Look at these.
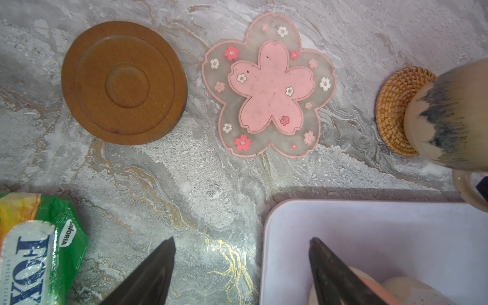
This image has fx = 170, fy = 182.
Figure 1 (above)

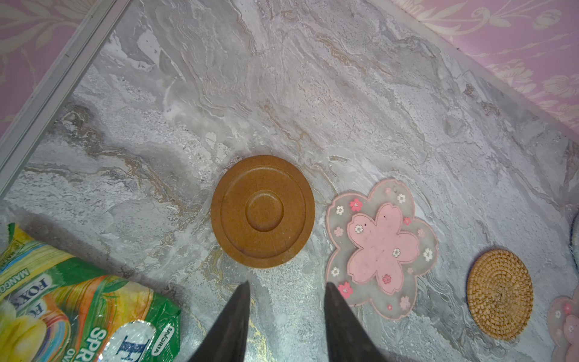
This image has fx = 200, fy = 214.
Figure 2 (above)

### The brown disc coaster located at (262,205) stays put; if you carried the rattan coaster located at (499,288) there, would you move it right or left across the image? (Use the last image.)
Left.

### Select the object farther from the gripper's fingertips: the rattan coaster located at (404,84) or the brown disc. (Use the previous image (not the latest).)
The rattan coaster.

